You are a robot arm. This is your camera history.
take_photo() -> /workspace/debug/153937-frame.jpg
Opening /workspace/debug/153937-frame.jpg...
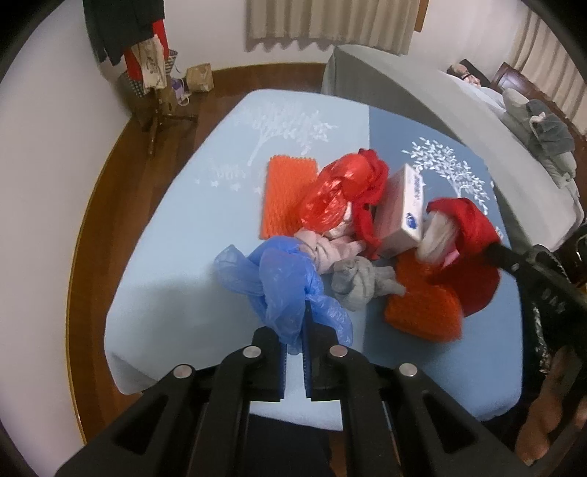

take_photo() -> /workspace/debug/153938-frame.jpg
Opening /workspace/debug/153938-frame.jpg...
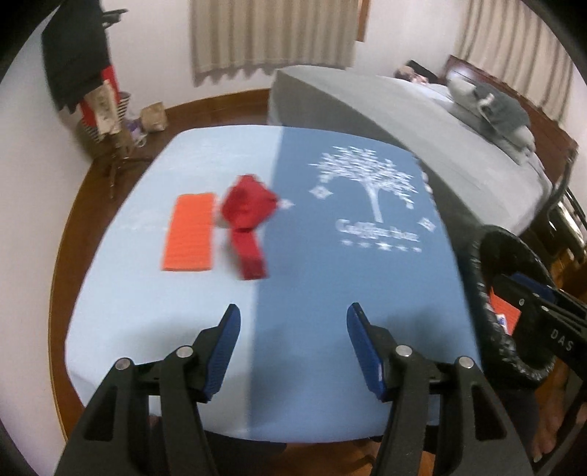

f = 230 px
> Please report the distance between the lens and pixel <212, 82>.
151.6 centimetres
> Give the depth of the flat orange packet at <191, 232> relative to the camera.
27.6 centimetres
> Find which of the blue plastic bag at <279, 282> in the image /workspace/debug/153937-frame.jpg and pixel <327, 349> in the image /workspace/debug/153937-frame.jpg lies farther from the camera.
the blue plastic bag at <279, 282> in the image /workspace/debug/153937-frame.jpg
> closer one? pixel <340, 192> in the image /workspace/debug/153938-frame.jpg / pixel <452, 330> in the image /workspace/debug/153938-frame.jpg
pixel <452, 330> in the image /workspace/debug/153938-frame.jpg
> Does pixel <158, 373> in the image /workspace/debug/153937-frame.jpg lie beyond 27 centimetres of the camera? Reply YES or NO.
NO
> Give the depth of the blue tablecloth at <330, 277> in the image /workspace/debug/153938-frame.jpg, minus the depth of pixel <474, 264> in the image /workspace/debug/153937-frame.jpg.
11.2 centimetres
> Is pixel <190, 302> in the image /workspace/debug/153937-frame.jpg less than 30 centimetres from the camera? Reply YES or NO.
YES
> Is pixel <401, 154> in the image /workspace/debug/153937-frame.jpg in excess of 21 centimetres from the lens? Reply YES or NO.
YES
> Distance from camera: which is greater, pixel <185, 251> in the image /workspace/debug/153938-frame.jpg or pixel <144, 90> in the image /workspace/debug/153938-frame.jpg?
pixel <144, 90> in the image /workspace/debug/153938-frame.jpg
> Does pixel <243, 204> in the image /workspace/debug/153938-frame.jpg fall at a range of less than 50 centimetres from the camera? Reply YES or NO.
YES
